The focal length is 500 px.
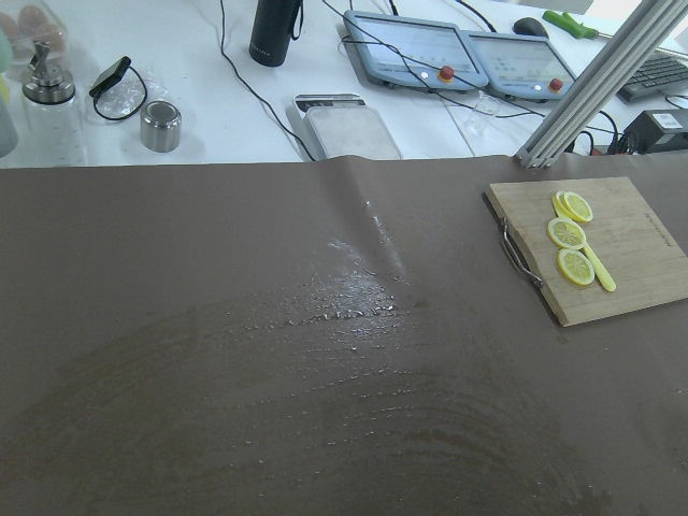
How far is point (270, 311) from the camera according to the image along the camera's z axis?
21.41 inches

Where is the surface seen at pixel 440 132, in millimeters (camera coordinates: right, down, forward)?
(191, -256, 998)

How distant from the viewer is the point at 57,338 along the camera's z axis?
46.0 centimetres

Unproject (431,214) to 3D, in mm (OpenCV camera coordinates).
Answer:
(123, -66, 708)

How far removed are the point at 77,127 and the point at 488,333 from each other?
55.8 centimetres

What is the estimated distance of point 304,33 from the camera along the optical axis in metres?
1.04

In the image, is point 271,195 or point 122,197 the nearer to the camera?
point 122,197

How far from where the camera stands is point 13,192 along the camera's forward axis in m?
0.53

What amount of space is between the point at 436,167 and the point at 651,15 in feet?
1.08

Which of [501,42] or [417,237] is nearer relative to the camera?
[417,237]

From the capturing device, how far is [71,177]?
0.56 metres

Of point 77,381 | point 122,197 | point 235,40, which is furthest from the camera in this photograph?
point 235,40

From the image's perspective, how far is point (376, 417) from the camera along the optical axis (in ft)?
1.69

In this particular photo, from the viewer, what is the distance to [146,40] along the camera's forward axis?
880 mm

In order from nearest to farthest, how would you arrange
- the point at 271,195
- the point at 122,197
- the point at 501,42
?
the point at 122,197
the point at 271,195
the point at 501,42

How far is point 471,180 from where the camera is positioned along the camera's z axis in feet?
2.55

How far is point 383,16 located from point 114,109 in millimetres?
645

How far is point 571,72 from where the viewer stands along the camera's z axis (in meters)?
1.26

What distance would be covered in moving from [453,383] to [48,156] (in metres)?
0.55

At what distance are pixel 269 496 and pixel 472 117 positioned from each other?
873mm

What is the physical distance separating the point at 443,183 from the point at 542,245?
0.17 m

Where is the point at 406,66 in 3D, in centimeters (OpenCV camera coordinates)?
(13.0, -40.5, 103.9)

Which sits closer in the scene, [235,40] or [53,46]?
[53,46]
